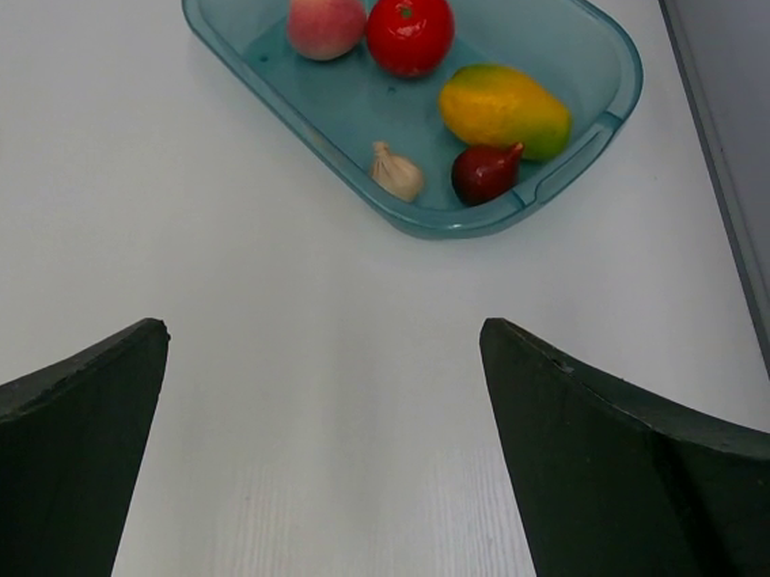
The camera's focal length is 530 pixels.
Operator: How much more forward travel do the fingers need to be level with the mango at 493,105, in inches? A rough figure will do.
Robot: 11 in
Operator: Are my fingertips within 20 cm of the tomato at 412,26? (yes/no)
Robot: no
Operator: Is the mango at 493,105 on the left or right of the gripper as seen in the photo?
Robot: right
